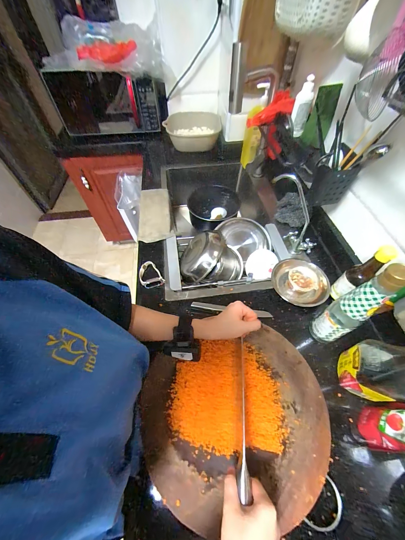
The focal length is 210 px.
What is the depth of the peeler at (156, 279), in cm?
59.8
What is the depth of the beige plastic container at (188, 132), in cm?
102.7
